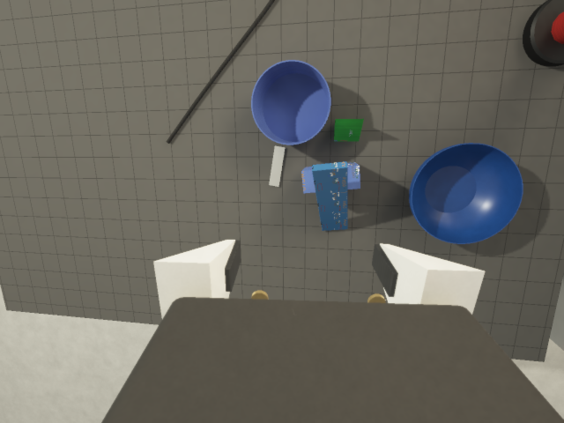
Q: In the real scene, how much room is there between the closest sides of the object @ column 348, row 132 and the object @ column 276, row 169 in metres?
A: 0.083
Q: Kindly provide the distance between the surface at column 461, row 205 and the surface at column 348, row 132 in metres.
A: 0.221
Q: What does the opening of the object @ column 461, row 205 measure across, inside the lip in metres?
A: 0.145
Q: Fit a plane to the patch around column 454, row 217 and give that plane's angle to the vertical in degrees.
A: 58
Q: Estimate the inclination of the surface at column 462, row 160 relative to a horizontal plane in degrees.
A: 35
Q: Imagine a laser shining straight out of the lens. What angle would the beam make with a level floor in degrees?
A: 74
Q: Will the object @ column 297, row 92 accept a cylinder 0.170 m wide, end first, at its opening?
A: No.
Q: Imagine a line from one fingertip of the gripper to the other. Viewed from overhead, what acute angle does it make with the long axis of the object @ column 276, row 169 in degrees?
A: 82
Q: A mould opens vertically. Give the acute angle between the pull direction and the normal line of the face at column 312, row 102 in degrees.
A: 0
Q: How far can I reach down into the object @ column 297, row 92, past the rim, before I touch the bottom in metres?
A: 0.057
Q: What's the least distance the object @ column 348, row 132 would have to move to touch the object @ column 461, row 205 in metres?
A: 0.102
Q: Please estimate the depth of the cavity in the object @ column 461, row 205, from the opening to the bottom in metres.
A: 0.055
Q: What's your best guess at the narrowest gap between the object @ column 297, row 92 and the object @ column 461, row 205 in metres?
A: 0.154
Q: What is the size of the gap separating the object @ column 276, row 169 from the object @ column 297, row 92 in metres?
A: 0.010
